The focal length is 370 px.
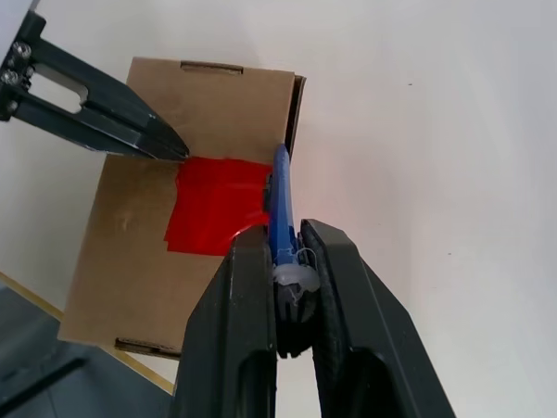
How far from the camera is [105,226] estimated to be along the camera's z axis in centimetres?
15.4

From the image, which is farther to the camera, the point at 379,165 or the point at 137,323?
the point at 379,165

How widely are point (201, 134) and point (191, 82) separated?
0.027 meters

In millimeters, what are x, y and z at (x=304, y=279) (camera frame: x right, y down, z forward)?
(5, 14, 72)

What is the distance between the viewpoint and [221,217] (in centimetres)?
15.4

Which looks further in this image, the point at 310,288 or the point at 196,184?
the point at 196,184

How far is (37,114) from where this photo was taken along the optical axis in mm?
133

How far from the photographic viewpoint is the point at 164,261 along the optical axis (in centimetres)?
14.8

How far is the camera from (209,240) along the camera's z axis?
0.497ft

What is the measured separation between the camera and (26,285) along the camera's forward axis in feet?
0.783

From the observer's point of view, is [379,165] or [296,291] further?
[379,165]

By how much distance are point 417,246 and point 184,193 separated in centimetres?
14.8

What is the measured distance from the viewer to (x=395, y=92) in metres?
0.252

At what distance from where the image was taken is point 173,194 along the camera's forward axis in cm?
15.9

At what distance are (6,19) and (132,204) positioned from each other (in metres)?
0.078

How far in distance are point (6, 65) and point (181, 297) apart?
102 millimetres

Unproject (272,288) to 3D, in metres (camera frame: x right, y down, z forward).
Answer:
(-0.001, 0.015, 0.067)
